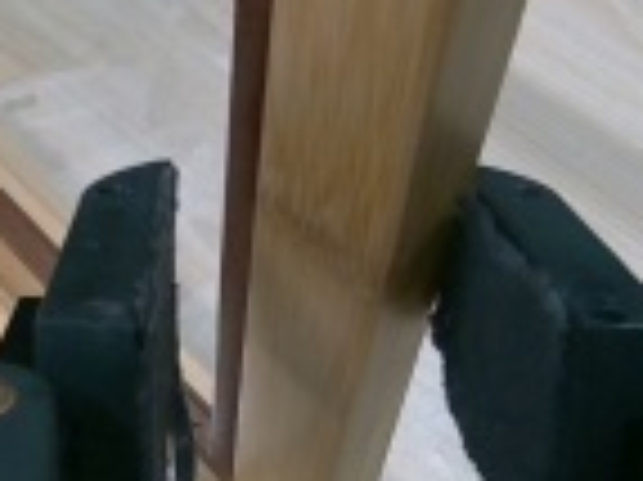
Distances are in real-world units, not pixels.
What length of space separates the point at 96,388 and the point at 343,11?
3.5cm

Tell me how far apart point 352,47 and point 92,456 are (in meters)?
0.038

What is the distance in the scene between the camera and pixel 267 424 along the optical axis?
12.7 cm

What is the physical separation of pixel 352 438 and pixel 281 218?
0.032 meters

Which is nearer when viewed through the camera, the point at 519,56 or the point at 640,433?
the point at 640,433

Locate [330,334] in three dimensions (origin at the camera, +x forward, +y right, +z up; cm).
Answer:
(9.9, 0.1, -0.9)

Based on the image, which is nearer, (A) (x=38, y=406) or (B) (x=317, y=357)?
(A) (x=38, y=406)

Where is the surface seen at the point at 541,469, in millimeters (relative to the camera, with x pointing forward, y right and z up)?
(79, 17, -18)

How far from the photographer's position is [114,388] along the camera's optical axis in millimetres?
72

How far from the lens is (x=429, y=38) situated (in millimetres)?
74

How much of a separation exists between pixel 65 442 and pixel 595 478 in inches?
1.58

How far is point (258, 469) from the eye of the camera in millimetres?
140

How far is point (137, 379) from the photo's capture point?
0.239 feet

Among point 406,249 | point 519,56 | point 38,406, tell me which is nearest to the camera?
point 38,406

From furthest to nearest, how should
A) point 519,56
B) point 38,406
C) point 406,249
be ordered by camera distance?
1. point 519,56
2. point 406,249
3. point 38,406

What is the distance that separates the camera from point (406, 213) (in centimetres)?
8.6

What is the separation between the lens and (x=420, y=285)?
9.7 centimetres

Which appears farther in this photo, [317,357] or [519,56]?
[519,56]

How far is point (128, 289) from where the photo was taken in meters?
0.075

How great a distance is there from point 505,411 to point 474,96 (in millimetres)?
27

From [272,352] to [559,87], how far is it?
0.241m

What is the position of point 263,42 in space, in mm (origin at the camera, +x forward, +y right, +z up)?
(84, -5, 17)

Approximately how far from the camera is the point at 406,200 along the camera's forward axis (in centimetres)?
8.4
